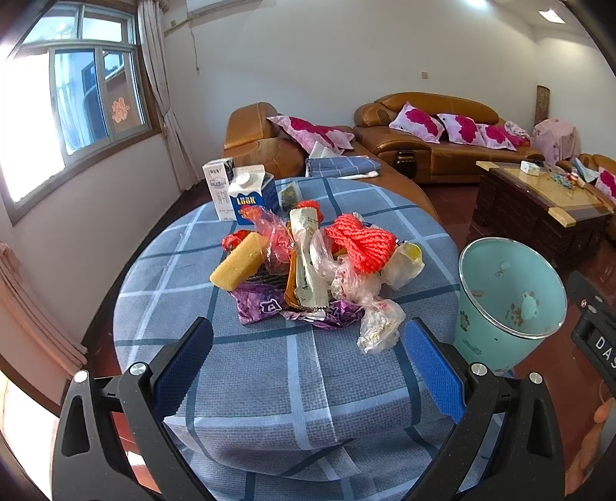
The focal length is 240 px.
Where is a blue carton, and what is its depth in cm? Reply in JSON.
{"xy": [253, 187], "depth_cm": 41.4}
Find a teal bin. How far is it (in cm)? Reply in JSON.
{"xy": [497, 282], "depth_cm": 36.7}
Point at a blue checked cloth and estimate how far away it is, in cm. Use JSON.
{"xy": [338, 166], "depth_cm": 120.0}
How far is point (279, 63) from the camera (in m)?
1.909
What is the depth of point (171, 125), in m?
1.901
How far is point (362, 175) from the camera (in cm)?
112.8
